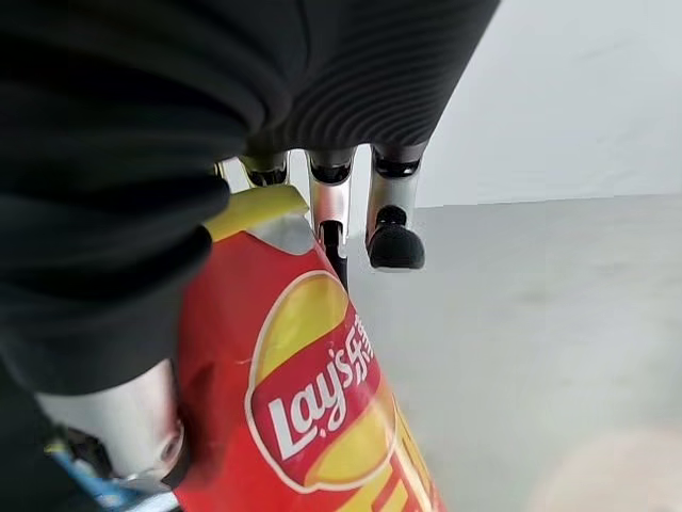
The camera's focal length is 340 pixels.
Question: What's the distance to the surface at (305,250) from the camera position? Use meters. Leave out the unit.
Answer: 0.097

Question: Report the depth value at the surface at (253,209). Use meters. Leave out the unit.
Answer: 0.093

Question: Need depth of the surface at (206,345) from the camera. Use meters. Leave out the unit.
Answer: 0.084

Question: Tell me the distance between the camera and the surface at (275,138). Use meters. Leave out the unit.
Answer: 0.084

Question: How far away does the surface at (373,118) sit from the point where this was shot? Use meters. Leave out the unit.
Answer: 0.078

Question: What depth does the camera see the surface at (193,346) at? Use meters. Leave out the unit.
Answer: 0.084

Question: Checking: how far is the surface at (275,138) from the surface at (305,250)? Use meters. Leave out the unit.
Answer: 0.031

